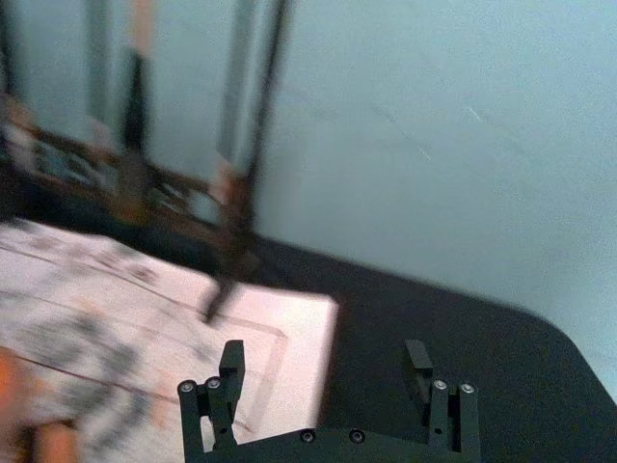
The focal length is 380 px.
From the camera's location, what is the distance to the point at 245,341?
1.047 feet

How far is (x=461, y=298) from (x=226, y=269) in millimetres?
282

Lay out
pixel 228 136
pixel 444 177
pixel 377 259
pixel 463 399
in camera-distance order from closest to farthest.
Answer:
1. pixel 463 399
2. pixel 228 136
3. pixel 444 177
4. pixel 377 259

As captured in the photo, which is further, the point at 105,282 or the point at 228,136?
the point at 105,282

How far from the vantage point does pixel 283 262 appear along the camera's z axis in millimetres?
438

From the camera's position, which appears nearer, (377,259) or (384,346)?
(384,346)

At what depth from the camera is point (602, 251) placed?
41.9cm

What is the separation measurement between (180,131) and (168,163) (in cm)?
4.4

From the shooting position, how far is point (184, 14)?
0.401m

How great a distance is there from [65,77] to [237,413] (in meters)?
0.441

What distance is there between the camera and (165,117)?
17.68 inches

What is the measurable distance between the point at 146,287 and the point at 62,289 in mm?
66

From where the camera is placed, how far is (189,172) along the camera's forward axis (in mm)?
472

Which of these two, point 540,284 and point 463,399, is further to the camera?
point 540,284

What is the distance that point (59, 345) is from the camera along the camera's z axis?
27.4 centimetres

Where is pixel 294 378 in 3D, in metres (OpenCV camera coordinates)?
(-0.009, 0.115, 0.297)

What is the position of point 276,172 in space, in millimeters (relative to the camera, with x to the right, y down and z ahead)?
(-35, -70, 448)

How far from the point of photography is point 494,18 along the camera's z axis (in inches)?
14.04

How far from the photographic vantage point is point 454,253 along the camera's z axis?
448mm

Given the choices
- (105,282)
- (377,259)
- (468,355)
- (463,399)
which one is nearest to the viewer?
(463,399)

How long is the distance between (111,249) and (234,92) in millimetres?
209

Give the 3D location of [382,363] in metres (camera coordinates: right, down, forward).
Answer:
(0.067, 0.115, 0.332)

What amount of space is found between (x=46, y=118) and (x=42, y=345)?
33.5 cm
